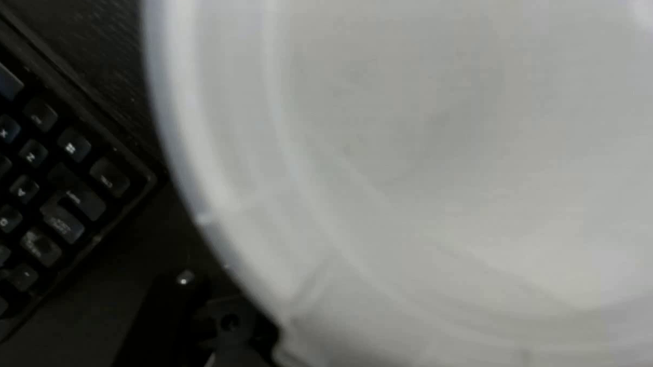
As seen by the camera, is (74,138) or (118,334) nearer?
(74,138)

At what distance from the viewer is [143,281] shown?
10.82 inches

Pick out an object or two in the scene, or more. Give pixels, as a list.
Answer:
- white lid [411,154]

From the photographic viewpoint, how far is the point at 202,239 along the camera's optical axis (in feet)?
0.89

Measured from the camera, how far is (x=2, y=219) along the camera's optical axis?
224 millimetres

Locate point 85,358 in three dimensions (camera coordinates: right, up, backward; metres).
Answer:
(-0.174, -0.127, -0.285)

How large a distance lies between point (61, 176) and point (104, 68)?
0.07 meters

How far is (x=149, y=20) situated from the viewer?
0.25 meters

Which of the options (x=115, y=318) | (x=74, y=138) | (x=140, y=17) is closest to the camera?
(x=74, y=138)

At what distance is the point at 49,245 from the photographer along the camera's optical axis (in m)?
0.23

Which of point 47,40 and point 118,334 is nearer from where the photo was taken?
point 47,40

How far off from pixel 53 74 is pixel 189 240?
0.13 m

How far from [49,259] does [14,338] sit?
106 mm

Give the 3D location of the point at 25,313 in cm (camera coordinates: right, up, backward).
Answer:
(-18.1, -7.8, -23.8)

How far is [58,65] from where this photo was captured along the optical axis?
24.6 centimetres

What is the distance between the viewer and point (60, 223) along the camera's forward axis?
22.8cm

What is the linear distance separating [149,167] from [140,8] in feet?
0.32

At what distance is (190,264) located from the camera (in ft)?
0.90
